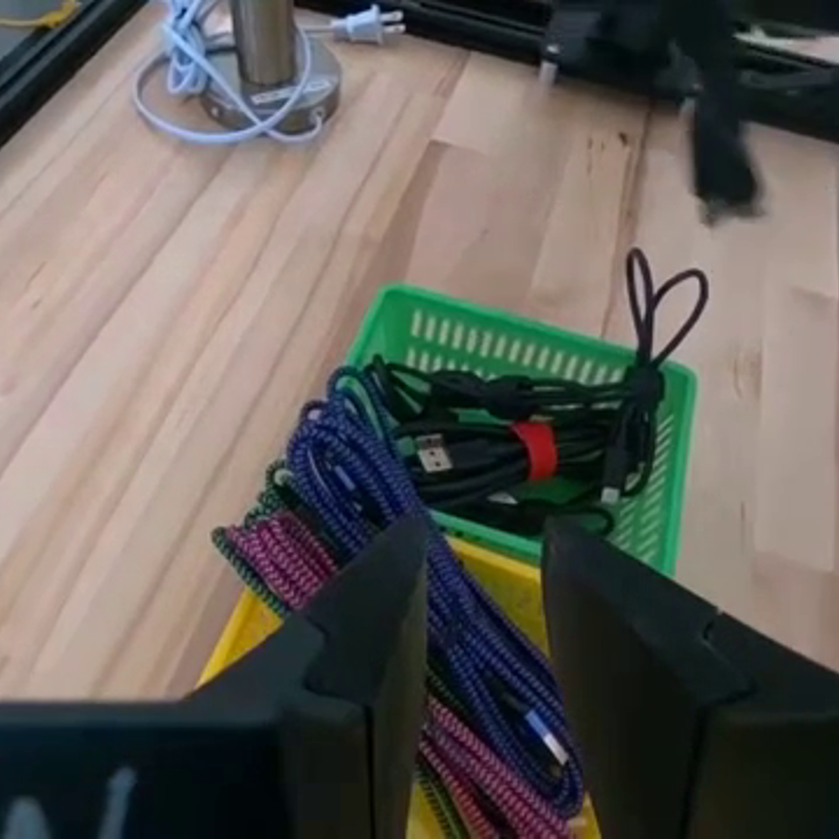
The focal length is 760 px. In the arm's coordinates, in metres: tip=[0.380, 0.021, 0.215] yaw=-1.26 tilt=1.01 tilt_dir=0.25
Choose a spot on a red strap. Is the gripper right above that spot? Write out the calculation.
Red strap: at (537, 434)
Where the gripper would land: (394, 830)
Error right in the image ≈ 0.057 m
Error up in the image ≈ 0.148 m
Image right, in the arm's axes = (cos(yaw), sin(yaw)) = (cos(-1.26), sin(-1.26)) = (0.306, -0.952)
Image up, in the arm's axes = (-sin(yaw), cos(yaw)) = (0.952, 0.306)
Move = error right * image right + error up * image up = 0.057 * (0.306, -0.952) + 0.148 * (0.952, 0.306) = (0.158, -0.009) m
Goal = tip + move = (0.380, 0.021) + (0.158, -0.009) = (0.538, 0.012) m
Length of the move = sqrt(0.158^2 + (-0.009)^2) = 0.158 m
Lined up (within 0.02 m)? 0.158 >= 0.02, so no
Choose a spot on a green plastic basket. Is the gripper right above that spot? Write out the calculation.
Green plastic basket: at (439, 334)
Where the gripper would land: (394, 830)
Error right in the image ≈ 0.014 m
Error up in the image ≈ 0.208 m
Image right, in the arm's axes = (cos(yaw), sin(yaw)) = (cos(-1.26), sin(-1.26)) = (0.306, -0.952)
Image up, in the arm's axes = (-sin(yaw), cos(yaw)) = (0.952, 0.306)
Move = error right * image right + error up * image up = 0.014 * (0.306, -0.952) + 0.208 * (0.952, 0.306) = (0.202, 0.050) m
Goal = tip + move = (0.380, 0.021) + (0.202, 0.050) = (0.582, 0.071) m
Length of the move = sqrt(0.202^2 + 0.050^2) = 0.208 m
Lined up (within 0.02 m)? 0.208 >= 0.02, so no
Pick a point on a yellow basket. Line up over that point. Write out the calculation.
Yellow basket: at (511, 579)
Where the gripper would land: (394, 830)
Error right in the image ≈ 0.040 m
Error up in the image ≈ 0.078 m
Image right, in the arm's axes = (cos(yaw), sin(yaw)) = (cos(-1.26), sin(-1.26)) = (0.306, -0.952)
Image up, in the arm's axes = (-sin(yaw), cos(yaw)) = (0.952, 0.306)
Move = error right * image right + error up * image up = 0.040 * (0.306, -0.952) + 0.078 * (0.952, 0.306) = (0.086, -0.014) m
Goal = tip + move = (0.380, 0.021) + (0.086, -0.014) = (0.466, 0.007) m
Length of the move = sqrt(0.086^2 + (-0.014)^2) = 0.087 m
Lined up before the move (within 0.02 m)? 0.087 >= 0.02, so no
